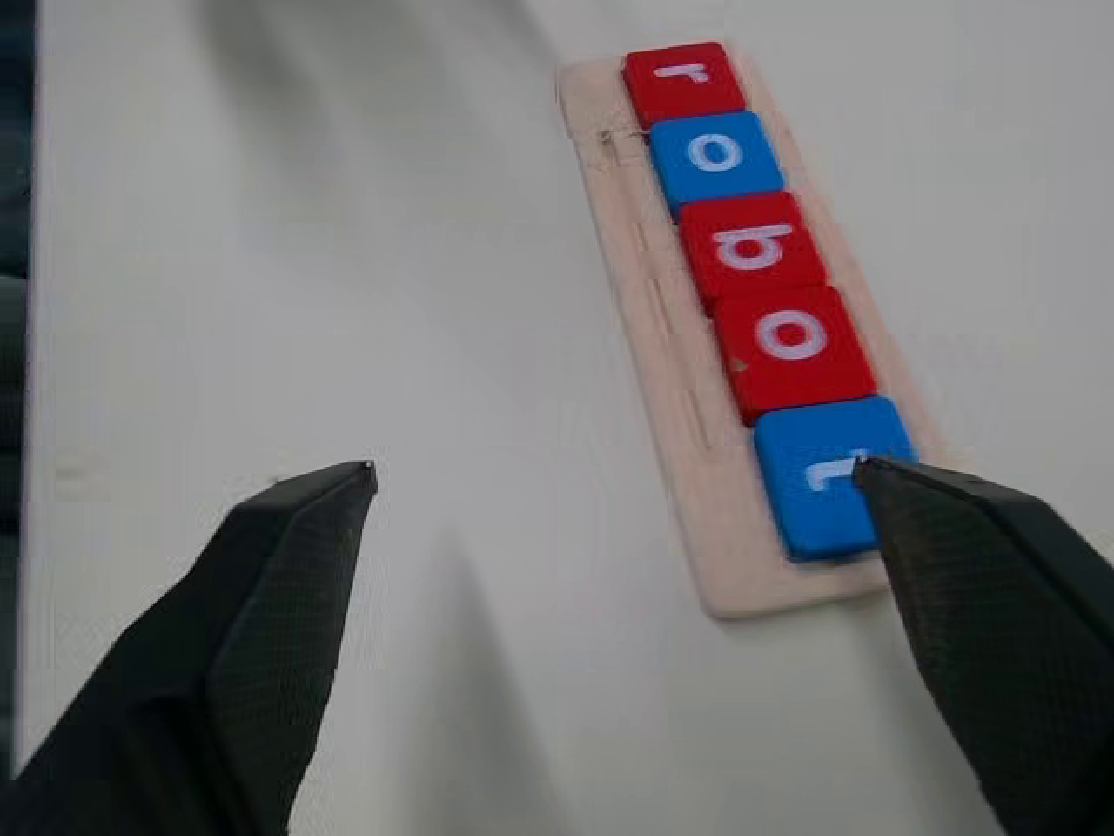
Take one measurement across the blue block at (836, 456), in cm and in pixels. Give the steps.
Real size ≈ 3.3 cm
Edges: (825, 405), (858, 551)
Apparent size = sqrt((858 - 825)^2 + (551 - 405)^2) = 150 px
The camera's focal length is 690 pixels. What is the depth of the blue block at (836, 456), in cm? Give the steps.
Depth = focal length * real size / apparent size = 690 * 3.3 / 150 = 15.2 cm
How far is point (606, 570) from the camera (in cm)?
15.4
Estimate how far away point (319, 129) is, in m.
0.21
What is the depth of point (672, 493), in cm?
16.1
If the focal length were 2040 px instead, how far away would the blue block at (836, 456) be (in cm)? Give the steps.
Depth = focal length * real size / apparent size = 2040 * 3.3 / 150 = 44.9 cm
